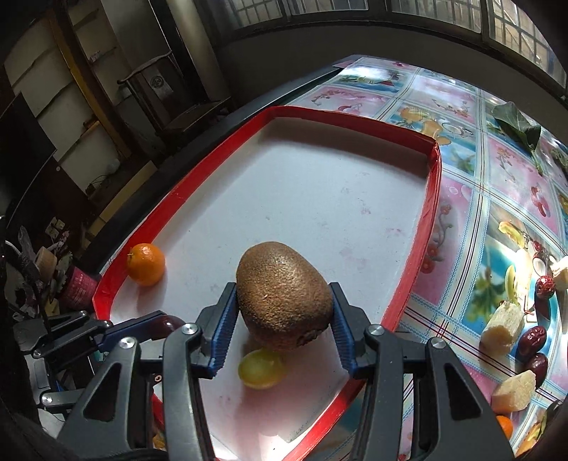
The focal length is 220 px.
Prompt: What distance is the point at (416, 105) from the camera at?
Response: Maybe 24.1 cm.

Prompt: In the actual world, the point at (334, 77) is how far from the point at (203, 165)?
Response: The distance is about 34.5 cm.

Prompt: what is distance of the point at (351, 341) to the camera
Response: The depth is 7.2 cm.

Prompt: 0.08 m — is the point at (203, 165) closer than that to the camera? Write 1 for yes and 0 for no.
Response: 0

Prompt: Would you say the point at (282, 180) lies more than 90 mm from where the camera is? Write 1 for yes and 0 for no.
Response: 1

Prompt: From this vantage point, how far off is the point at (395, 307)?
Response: The camera is 9.9 cm from the point at (395, 307).

